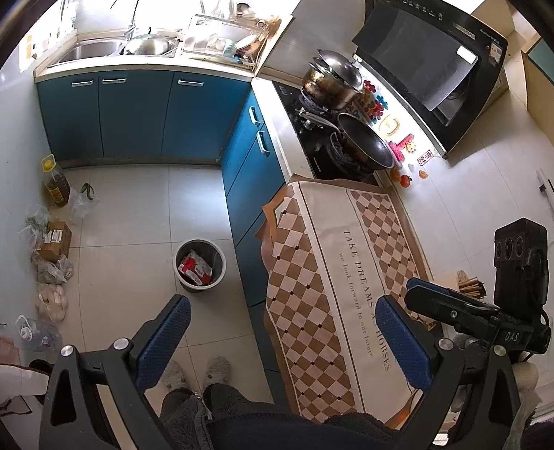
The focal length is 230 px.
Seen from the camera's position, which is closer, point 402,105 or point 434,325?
point 434,325

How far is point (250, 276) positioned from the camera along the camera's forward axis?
1.02m

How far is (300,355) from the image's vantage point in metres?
0.60

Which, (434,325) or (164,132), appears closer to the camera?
(434,325)

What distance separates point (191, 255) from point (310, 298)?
0.62 m

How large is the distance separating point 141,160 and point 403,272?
5.270 feet

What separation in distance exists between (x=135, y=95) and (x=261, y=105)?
66.8cm

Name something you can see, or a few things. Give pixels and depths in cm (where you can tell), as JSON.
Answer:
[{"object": "cloth-covered counter", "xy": [327, 259], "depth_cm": 58.9}, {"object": "grey trash bin", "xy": [199, 265], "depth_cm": 94.5}, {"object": "cardboard box", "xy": [55, 238]}, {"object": "pan", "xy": [367, 139], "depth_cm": 88.0}, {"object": "oil bottle", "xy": [55, 181]}]

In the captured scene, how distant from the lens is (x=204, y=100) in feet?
3.29

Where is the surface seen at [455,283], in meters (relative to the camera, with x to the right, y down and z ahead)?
(0.603, 0.196, 0.551)

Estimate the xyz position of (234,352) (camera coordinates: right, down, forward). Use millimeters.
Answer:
(-228, 671, 1013)

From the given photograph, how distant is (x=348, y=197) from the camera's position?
771 millimetres

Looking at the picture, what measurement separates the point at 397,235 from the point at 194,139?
48.90 inches

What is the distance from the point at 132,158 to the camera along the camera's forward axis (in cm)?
118.5

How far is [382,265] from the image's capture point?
68.3 centimetres

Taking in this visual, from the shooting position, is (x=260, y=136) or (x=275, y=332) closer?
(x=275, y=332)

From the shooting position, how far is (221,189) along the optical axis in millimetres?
1490

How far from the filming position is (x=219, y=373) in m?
0.89
